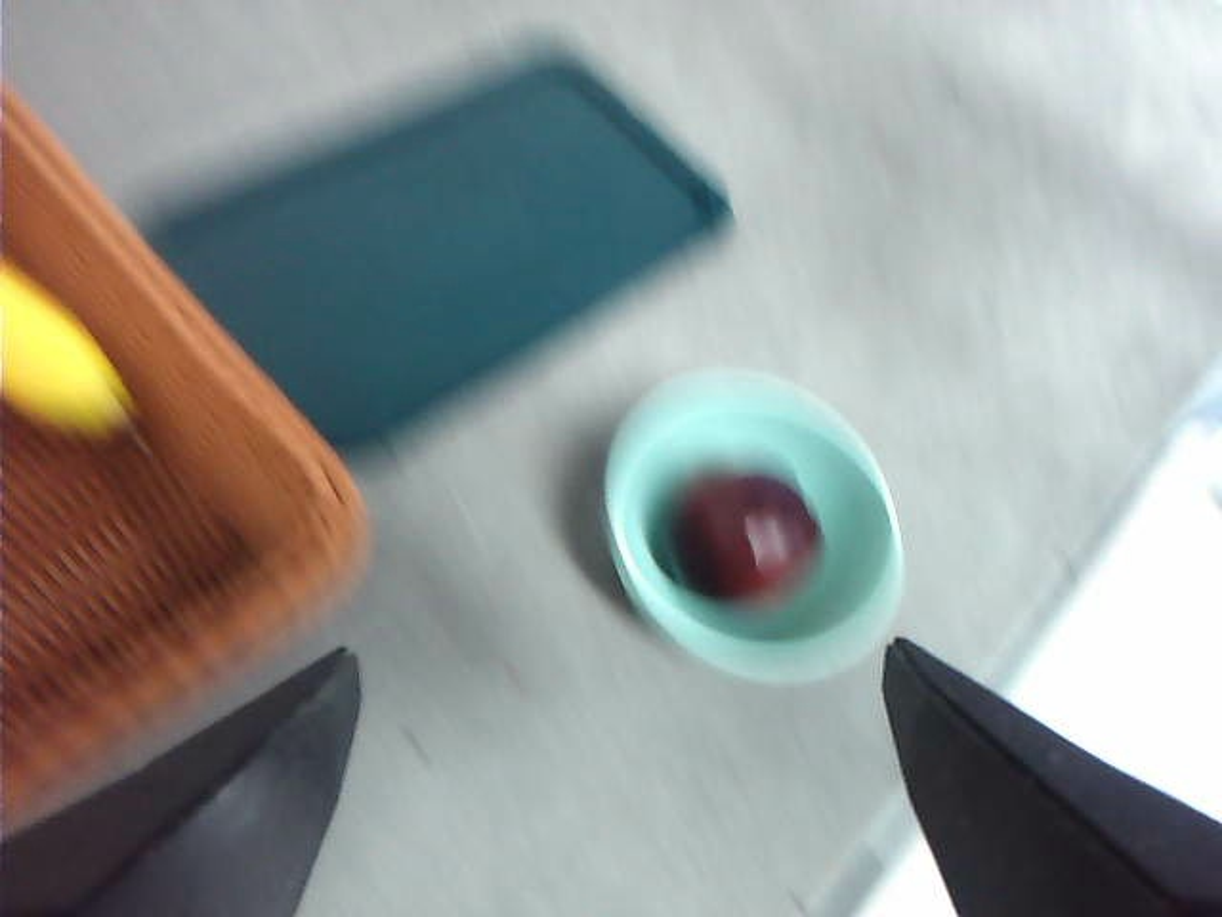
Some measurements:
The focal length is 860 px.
Prompt: To centre the wicker basket located at (x=172, y=545) by trimming the frame, which side should I trim, left or right?
Response: right

Prompt: On which side should I place a label so it stays clear of the wicker basket located at (x=172, y=545), left or right?
Response: right

